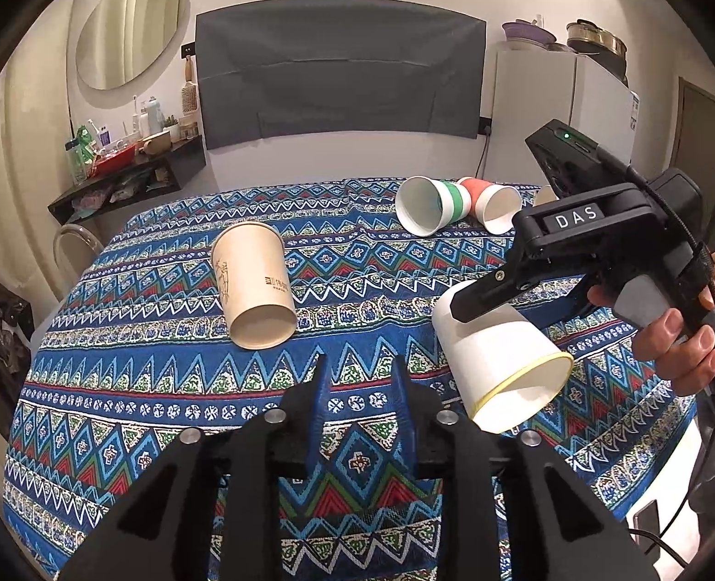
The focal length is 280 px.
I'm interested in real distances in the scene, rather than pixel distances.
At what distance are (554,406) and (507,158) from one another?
1.180 m

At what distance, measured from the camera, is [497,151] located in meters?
1.050

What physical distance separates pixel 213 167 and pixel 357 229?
3.105 ft

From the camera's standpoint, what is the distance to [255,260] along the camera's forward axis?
0.644 feet

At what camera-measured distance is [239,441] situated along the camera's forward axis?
6.5cm

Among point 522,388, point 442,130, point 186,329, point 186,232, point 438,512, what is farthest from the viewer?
point 442,130

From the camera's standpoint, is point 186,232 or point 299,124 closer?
point 186,232

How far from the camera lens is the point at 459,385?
0.501ft

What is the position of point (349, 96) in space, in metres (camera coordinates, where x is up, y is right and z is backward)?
(0.732, -0.033, -0.889)

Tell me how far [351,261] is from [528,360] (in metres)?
0.209

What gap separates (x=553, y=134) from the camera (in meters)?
0.124

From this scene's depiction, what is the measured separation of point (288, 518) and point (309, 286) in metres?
0.195

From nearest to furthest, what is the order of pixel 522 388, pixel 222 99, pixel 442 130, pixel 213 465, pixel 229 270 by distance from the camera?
pixel 213 465, pixel 522 388, pixel 229 270, pixel 222 99, pixel 442 130

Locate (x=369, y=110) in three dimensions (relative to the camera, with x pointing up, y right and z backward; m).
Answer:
(0.699, 0.046, -0.941)

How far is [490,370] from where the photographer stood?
130 mm

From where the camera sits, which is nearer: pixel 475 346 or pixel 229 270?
pixel 475 346

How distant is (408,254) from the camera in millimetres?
308

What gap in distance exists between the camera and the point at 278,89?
82.0cm

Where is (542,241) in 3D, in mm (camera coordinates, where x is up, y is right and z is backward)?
(19, 72, -92)

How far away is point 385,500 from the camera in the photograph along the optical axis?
124mm

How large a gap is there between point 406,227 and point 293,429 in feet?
1.026

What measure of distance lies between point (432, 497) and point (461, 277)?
0.214 metres
